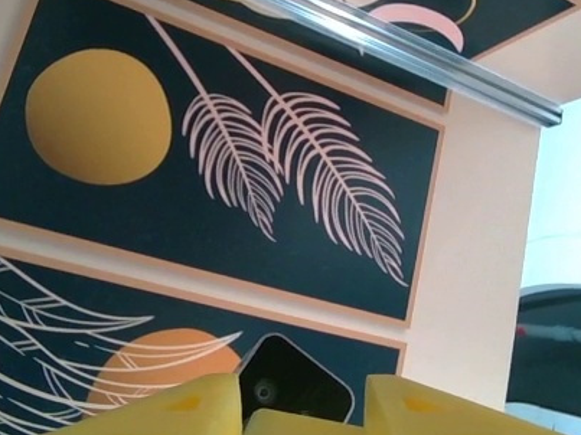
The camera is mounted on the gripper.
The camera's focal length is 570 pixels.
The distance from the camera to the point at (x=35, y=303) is 673 mm.
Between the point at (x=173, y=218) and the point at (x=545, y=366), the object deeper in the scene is the point at (x=545, y=366).
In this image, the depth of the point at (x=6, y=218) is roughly 667 mm.
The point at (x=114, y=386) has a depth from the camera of 700 mm.
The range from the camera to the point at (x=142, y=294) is 721 mm.
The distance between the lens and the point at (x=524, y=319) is 2513 mm.
